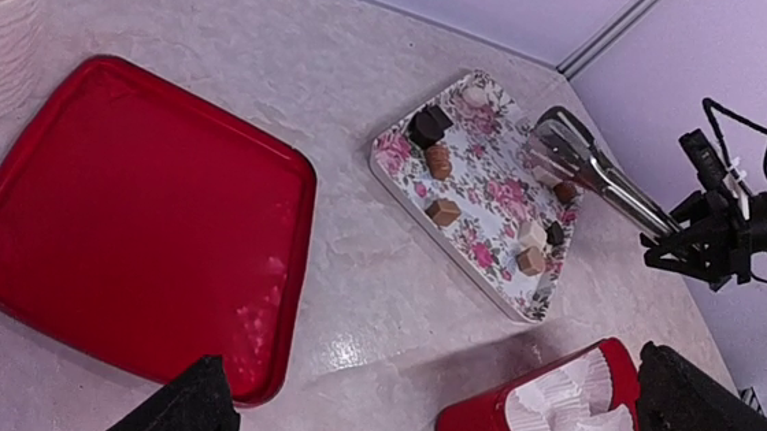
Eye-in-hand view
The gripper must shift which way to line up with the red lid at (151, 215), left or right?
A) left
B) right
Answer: A)
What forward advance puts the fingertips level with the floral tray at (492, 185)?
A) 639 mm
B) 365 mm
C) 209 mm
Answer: B)
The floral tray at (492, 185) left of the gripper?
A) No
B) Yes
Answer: A)
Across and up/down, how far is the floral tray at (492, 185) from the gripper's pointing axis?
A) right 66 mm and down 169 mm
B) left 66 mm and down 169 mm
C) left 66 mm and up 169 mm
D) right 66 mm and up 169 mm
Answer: A)
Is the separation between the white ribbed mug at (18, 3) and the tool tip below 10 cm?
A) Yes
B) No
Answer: B)
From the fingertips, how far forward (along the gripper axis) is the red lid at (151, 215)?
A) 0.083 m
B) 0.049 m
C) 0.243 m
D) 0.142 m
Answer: D)
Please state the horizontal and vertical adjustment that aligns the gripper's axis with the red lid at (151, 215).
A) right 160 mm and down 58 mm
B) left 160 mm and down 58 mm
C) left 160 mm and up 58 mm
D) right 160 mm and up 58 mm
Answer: B)
